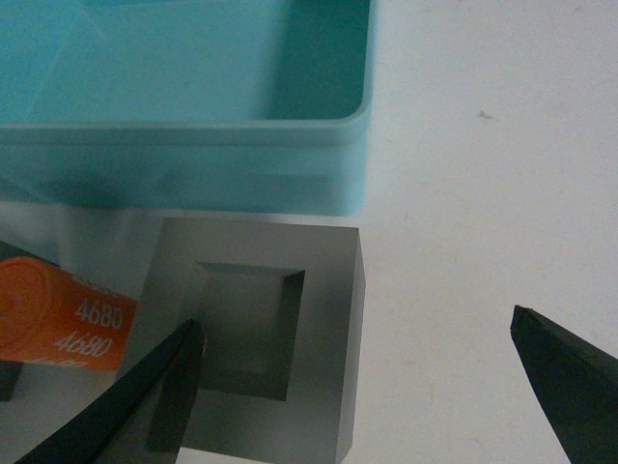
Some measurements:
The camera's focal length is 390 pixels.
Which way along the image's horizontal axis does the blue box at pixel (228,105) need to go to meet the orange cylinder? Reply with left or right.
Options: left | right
left
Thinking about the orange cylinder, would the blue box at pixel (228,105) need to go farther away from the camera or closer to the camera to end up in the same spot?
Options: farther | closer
closer
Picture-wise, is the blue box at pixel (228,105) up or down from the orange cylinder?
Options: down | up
up
